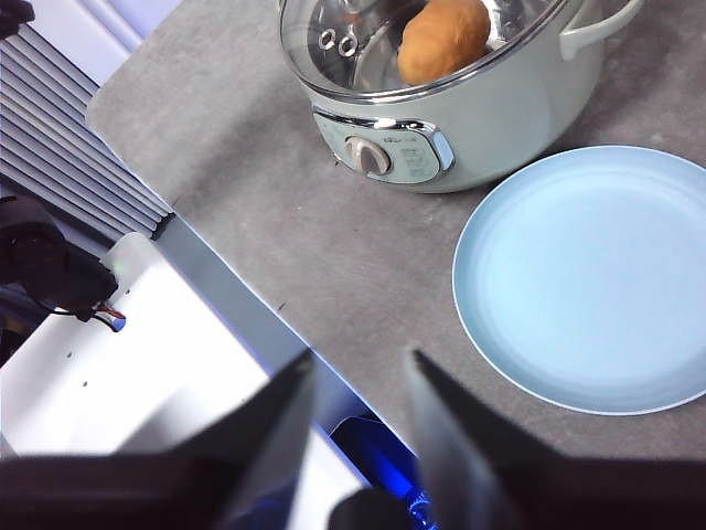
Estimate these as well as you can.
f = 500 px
Considering the plate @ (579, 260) and the lid @ (339, 43), the one nearest the gripper tips turns out to be the plate.
From the current fingertip position, the knob is reached by moving 6 mm to the right, 10 mm up and 272 mm forward.
